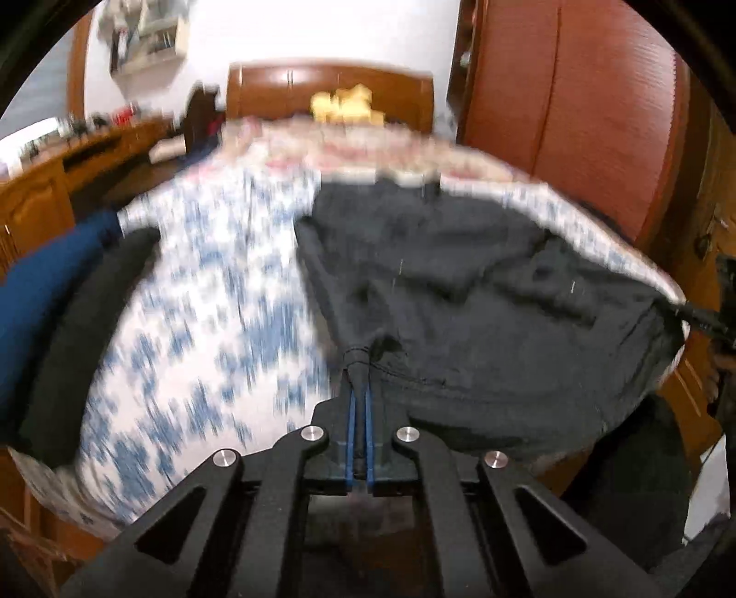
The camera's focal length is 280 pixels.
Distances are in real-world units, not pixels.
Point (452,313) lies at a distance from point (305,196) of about 41 cm.
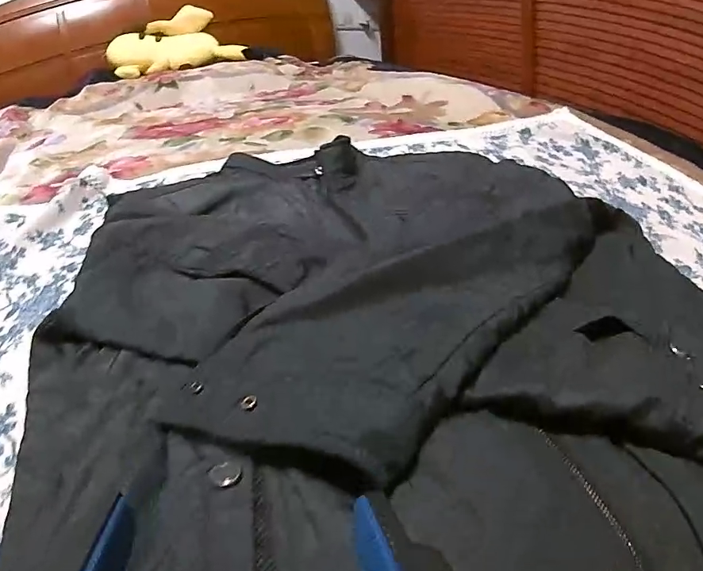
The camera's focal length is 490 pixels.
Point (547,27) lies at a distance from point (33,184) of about 119 cm.
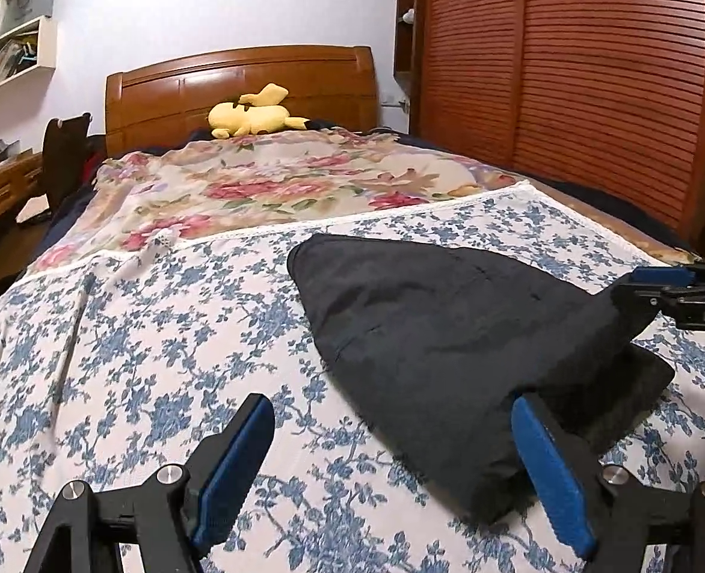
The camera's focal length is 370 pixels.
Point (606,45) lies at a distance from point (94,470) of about 128 cm.
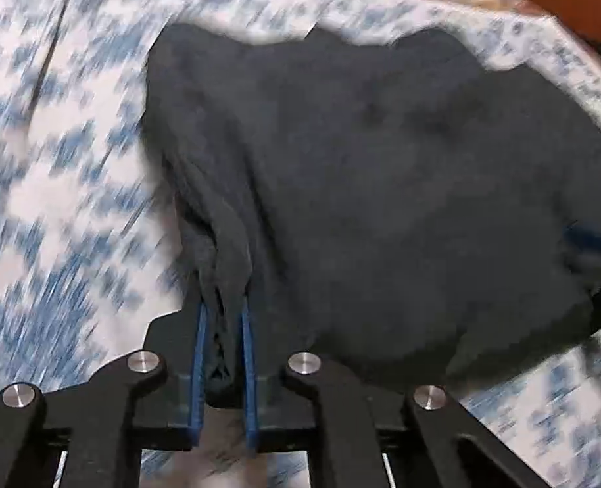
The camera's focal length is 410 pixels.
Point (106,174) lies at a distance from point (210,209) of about 11 cm.
